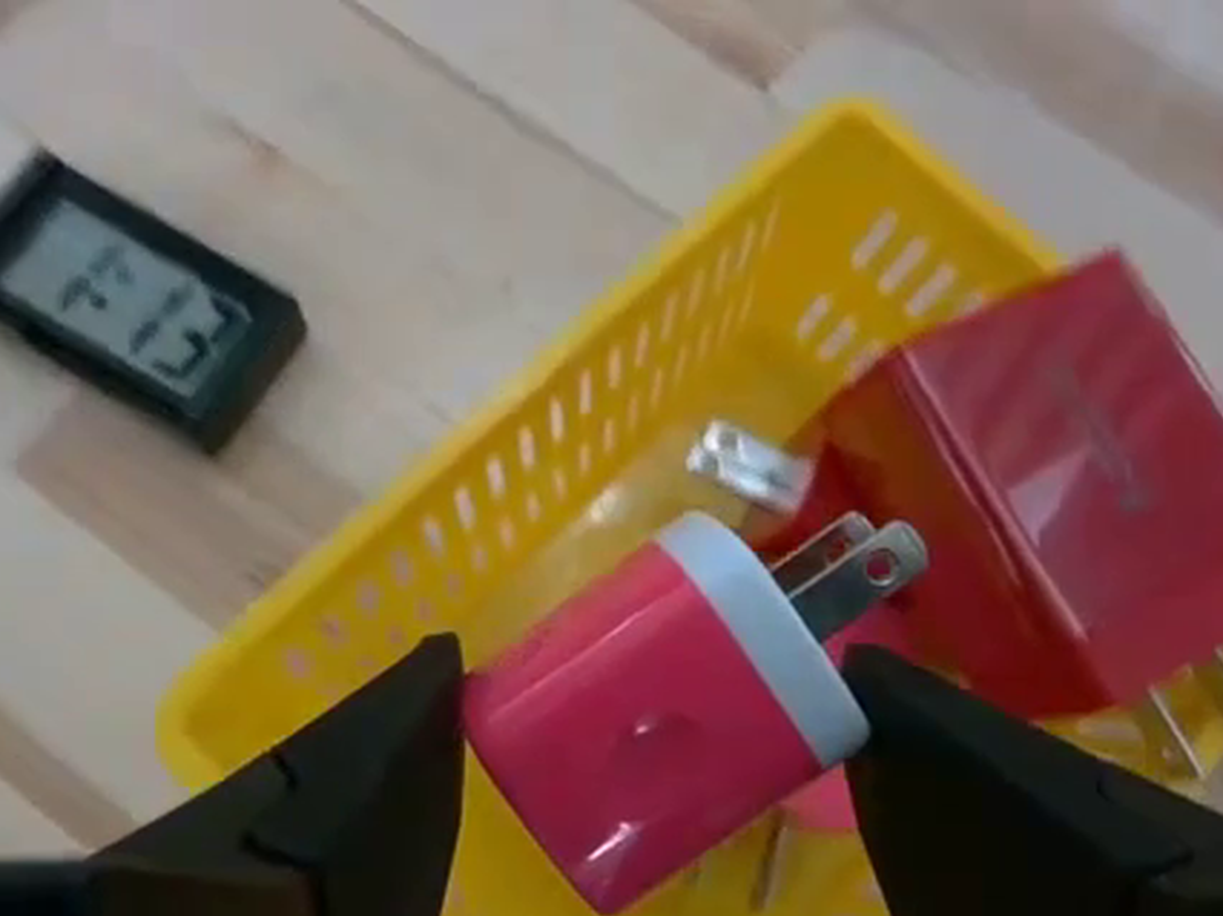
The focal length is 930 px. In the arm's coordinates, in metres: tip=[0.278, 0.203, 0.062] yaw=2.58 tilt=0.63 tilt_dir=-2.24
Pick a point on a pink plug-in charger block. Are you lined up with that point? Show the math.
Pink plug-in charger block: at (641, 722)
Spot straight below the gripper: (661, 681)
Gap right in the picture ≈ -0.005 m
Gap up in the picture ≈ -0.005 m
Picture right, in the arm's axes = (cos(yaw), sin(yaw)) = (cos(2.58), sin(2.58)) = (-0.846, 0.533)
Picture up, in the arm's axes = (-sin(yaw), cos(yaw)) = (-0.533, -0.846)
Move = gap right × picture right + gap up × picture up = -0.005 × (-0.846, 0.533) + (-0.005) × (-0.533, -0.846) = (0.007, 0.002) m
Target = tip + move = (0.278, 0.203) + (0.007, 0.002) = (0.285, 0.205) m
Distance to move = √(0.007² + 0.002²) = 0.007 m
Lined up (within 0.02 m)? 0.007 < 0.02, so yes
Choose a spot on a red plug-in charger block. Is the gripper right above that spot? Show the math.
Red plug-in charger block: at (1072, 489)
Spot straight below the gripper: (661, 681)
Gap right in the picture ≈ 0.057 m
Gap up in the picture ≈ 0.026 m
Picture right, in the arm's axes = (cos(yaw), sin(yaw)) = (cos(2.58), sin(2.58)) = (-0.846, 0.533)
Picture up, in the arm's axes = (-sin(yaw), cos(yaw)) = (-0.533, -0.846)
Move = gap right × picture right + gap up × picture up = 0.057 × (-0.846, 0.533) + 0.026 × (-0.533, -0.846) = (-0.062, 0.008) m
Target = tip + move = (0.278, 0.203) + (-0.062, 0.008) = (0.216, 0.211) m
Distance to move = √((-0.062)² + 0.008²) = 0.063 m
Lined up (within 0.02 m)? 0.063 ≥ 0.02, so no
